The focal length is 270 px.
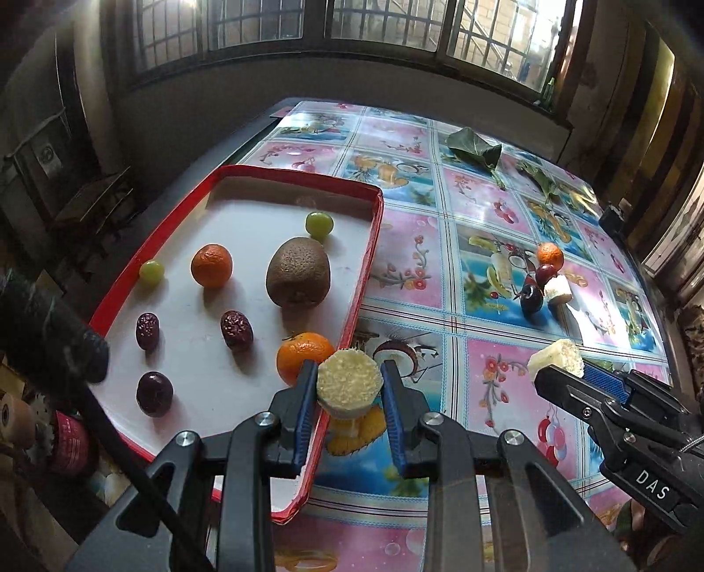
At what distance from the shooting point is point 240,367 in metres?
0.174

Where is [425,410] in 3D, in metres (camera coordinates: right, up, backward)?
(0.026, -0.039, -0.085)

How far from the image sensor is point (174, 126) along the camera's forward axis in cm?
109.8

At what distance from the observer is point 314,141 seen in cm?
39.3

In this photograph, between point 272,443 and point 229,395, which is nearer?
point 272,443

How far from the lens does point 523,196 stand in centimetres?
37.4

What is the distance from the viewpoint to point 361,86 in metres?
0.971

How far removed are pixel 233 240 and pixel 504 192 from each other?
398 mm

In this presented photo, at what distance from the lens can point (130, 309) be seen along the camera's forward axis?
18.4cm

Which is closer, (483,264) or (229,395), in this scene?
(229,395)

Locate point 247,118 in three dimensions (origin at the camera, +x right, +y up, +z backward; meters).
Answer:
(-0.527, 0.933, -1.113)

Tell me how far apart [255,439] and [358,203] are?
0.847 feet

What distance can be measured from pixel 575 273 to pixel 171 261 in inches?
19.12

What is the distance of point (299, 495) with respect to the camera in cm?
11.1

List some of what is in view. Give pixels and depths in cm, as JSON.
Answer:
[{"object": "pale round fruit slice", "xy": [349, 382], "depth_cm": 11.0}, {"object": "red tray", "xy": [368, 260], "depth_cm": 20.3}, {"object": "kiwi", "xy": [298, 273], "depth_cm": 17.7}]

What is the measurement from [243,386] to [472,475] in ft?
0.502

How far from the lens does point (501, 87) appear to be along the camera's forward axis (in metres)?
0.859

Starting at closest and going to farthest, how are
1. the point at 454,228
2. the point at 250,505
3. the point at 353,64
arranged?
the point at 250,505 → the point at 454,228 → the point at 353,64
